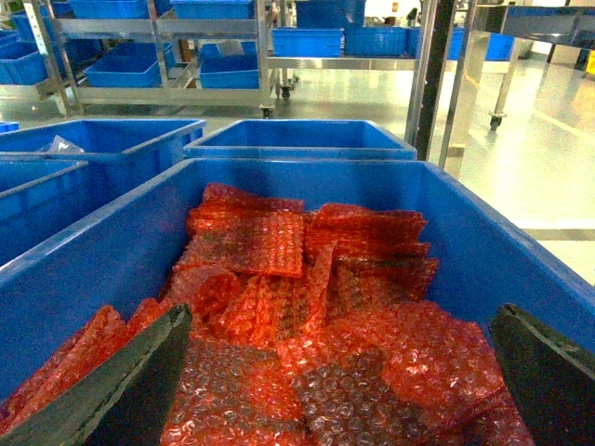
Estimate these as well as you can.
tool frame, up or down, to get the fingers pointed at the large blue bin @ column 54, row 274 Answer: Down.
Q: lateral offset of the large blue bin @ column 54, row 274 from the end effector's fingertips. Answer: Left by 0.178 meters.
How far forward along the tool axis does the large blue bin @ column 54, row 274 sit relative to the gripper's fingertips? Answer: 0.121 meters.
